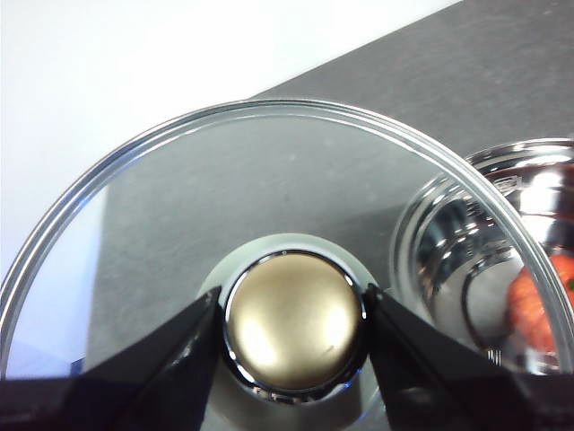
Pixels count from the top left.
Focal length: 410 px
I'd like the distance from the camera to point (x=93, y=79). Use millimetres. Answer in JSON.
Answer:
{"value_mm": 705}
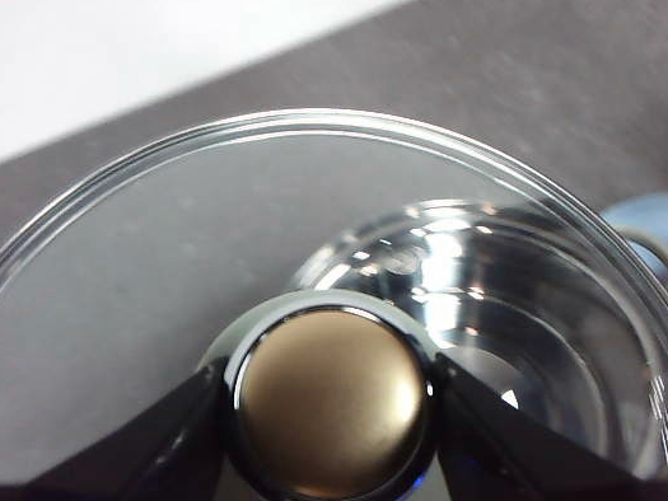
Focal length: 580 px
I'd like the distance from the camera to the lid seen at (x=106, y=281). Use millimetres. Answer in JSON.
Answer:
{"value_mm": 576}
